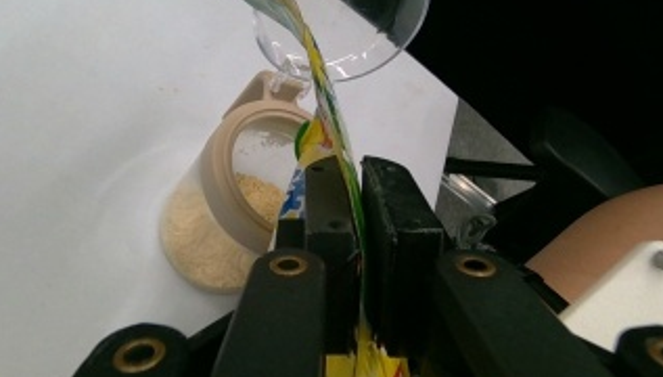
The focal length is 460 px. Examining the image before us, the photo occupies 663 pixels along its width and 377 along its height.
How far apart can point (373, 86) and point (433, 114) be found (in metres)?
0.076

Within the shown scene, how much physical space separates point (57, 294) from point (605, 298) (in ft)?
0.778

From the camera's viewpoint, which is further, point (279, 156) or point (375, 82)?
point (375, 82)

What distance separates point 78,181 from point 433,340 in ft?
0.786

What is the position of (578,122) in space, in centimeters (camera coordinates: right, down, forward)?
(24.5, -6.6, 46.4)

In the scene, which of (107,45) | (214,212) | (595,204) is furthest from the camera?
(595,204)

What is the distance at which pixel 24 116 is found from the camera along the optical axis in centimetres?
24.9

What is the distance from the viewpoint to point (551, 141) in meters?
0.422

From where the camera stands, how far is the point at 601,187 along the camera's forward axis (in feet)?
1.398

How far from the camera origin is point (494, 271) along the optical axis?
74 millimetres

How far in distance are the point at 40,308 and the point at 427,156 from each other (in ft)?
1.094

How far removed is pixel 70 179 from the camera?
25.0cm

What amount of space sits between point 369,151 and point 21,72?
0.257 metres

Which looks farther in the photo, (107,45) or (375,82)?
(375,82)

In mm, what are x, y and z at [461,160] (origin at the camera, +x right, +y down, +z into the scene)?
(422, -93, 1511)

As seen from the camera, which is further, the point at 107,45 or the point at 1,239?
the point at 107,45

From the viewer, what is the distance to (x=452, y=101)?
492 millimetres

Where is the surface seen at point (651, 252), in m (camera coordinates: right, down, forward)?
(0.087, 0.017, 0.128)

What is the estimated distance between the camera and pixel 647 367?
58 mm

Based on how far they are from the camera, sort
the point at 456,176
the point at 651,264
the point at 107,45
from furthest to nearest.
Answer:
the point at 456,176 > the point at 107,45 > the point at 651,264

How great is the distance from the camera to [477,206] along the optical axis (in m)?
1.546

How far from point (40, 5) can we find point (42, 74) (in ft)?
0.174

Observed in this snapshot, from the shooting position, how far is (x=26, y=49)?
26.5 cm
